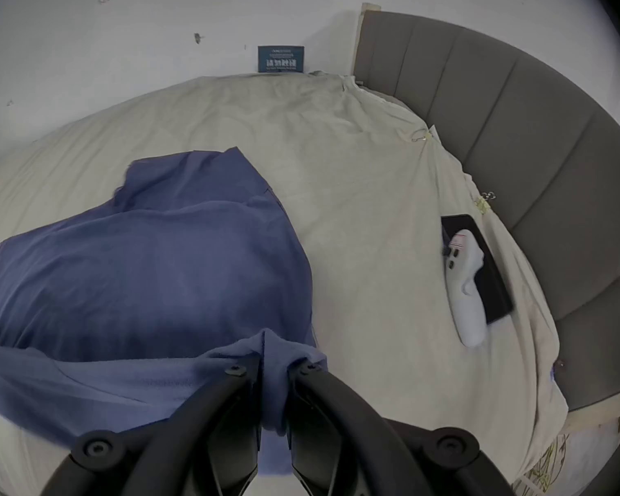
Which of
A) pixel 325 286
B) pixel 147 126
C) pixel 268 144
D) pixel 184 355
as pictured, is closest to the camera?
pixel 184 355

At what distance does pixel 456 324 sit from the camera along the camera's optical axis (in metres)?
0.228

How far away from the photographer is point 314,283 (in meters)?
0.238

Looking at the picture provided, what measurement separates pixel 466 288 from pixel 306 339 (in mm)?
188

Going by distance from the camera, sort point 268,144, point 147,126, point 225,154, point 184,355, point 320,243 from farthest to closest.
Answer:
point 147,126, point 268,144, point 225,154, point 320,243, point 184,355

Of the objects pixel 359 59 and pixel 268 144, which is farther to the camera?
pixel 359 59

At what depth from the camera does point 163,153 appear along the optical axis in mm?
342

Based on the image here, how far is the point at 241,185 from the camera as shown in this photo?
288mm

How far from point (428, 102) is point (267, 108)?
370 mm

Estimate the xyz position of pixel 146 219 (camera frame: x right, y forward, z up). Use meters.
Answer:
(-0.203, 0.242, 0.038)

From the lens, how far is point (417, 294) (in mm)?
243

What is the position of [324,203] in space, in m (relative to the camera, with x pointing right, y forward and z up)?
(0.019, 0.299, 0.057)

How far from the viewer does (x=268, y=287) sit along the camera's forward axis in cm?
22.0

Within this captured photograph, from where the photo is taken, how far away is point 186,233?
0.787ft

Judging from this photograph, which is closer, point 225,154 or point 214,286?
point 214,286

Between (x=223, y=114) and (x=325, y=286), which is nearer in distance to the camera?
(x=325, y=286)

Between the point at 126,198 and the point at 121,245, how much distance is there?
7.5 cm

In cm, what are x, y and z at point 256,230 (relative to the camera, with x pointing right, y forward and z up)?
(-5.9, 25.1, 1.9)

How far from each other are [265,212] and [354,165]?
0.578ft

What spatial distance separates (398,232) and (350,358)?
16.5 centimetres

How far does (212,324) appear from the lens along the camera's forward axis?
193mm

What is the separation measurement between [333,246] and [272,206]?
86mm

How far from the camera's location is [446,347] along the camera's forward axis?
0.215 meters
